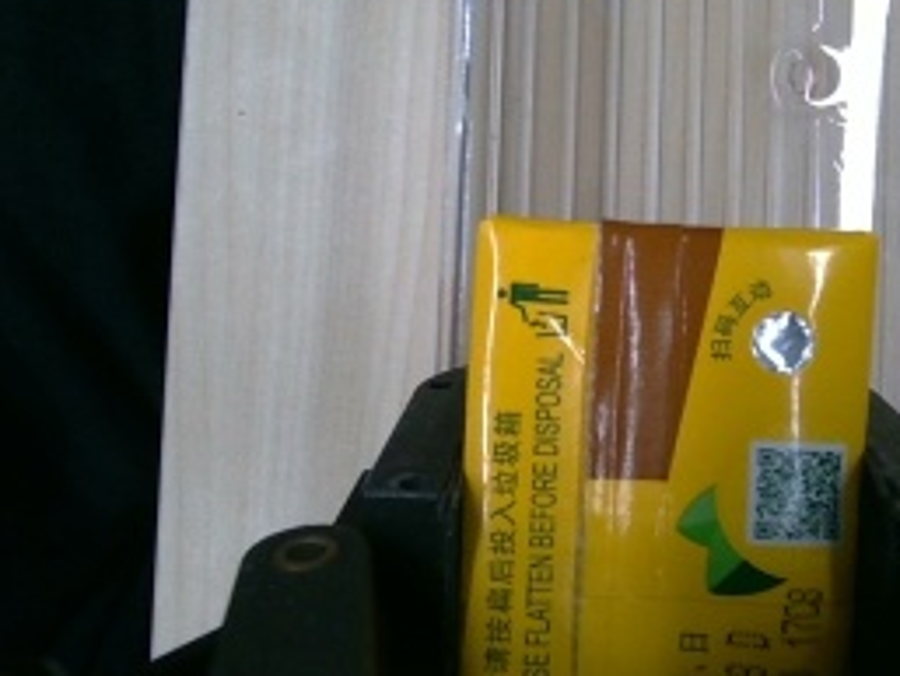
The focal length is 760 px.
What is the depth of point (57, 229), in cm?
23.6
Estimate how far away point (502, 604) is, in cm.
7.6
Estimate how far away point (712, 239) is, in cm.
7.6
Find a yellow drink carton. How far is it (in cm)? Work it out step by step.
Position in the image: (674, 509)
Opposite edges: (467, 501), (852, 516)
Size in pixels = sqrt((852 - 467)^2 + (516 - 501)^2) = 385 px
Actual size ≈ 3.9 cm
Depth = focal length * actual size / size in pixels = 760 * 3.9 / 385 = 7.7 cm
